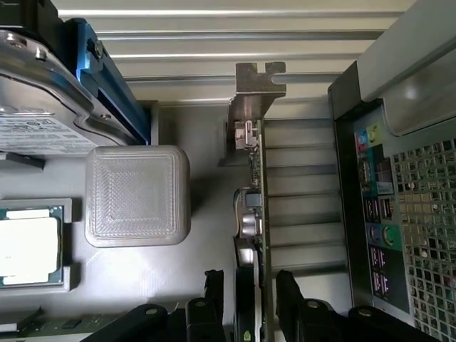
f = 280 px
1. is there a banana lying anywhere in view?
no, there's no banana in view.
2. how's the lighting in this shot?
fairly bright, with some glare and shadows
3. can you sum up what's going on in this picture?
a black gripper is holding a thin upright circuit card with a metal bracket over a light surface, with other computer parts and a computer case with ports around it.
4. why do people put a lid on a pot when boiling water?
it traps the heat so the water boils faster.
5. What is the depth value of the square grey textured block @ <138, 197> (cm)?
7.6 cm
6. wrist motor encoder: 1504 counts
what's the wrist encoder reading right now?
1504 counts
